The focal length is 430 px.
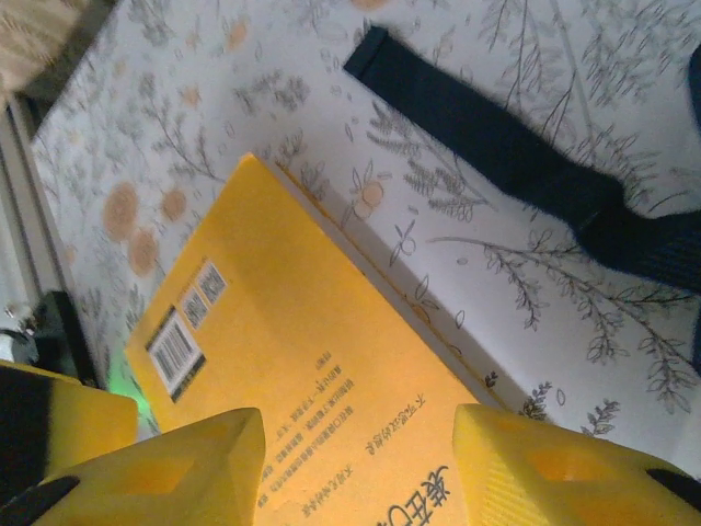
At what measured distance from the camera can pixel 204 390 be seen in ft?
0.68

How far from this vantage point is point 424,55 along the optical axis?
18.3cm

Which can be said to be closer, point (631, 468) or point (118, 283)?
point (631, 468)

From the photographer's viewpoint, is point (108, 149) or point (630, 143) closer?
point (630, 143)

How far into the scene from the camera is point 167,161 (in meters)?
0.27

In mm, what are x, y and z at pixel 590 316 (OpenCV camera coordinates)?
(79, 18, 141)

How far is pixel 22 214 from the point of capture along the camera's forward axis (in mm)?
357

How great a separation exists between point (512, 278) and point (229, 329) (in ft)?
0.42

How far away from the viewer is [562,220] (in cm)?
14.9

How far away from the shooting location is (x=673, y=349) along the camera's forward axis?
130 mm

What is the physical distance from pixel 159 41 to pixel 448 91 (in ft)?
0.71

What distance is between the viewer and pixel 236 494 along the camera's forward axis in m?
0.07

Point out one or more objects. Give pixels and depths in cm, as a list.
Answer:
- dark bag strap [493,144]: 16.2 cm
- book [297,363]: 17.9 cm

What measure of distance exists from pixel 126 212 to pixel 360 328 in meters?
0.20

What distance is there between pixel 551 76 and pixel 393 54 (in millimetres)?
68

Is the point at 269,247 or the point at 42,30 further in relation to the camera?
the point at 42,30

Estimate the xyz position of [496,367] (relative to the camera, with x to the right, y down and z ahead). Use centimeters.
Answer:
(5.2, 3.8, 15.5)

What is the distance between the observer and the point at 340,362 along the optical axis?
0.17 meters
